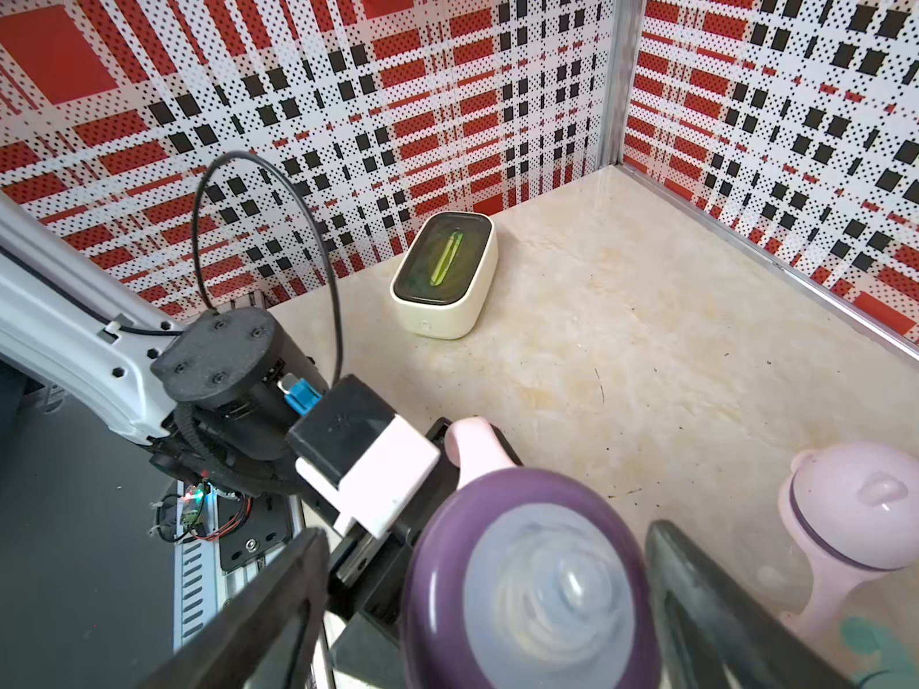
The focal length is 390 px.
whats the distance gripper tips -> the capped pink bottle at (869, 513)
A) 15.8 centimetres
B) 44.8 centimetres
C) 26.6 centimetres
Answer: C
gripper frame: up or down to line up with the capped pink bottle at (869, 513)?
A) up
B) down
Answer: B
